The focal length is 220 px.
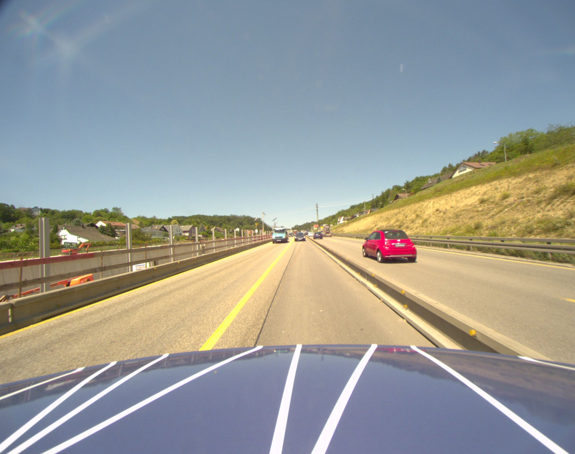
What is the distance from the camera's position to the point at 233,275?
8.84 m

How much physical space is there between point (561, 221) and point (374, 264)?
447 inches

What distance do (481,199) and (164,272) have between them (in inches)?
1092

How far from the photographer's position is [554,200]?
14.2 m

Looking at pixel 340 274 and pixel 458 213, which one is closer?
pixel 340 274

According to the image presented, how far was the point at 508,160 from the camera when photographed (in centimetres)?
3623

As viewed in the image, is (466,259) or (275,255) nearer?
(466,259)

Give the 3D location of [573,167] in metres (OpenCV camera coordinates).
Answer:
(21.84, -4.51, 15.92)

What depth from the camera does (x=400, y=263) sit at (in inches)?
310

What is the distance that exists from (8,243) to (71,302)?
214 ft

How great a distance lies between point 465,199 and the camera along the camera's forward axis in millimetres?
25073

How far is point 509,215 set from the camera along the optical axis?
15956 millimetres

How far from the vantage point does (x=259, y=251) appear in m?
20.3

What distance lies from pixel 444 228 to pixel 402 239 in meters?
18.1

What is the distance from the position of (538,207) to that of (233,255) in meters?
22.0

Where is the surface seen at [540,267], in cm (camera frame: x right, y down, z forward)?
(935, 150, 766)

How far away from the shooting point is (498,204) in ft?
61.5

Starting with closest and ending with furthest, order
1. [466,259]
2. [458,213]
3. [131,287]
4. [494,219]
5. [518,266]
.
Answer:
[131,287] → [518,266] → [466,259] → [494,219] → [458,213]

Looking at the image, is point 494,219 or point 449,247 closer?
point 449,247

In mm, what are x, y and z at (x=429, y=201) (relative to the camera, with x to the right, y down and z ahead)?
(22894, -4136, 34595)

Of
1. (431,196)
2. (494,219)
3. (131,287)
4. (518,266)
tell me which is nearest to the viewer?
(131,287)

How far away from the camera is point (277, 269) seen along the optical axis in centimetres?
1018

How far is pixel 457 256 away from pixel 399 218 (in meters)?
28.5
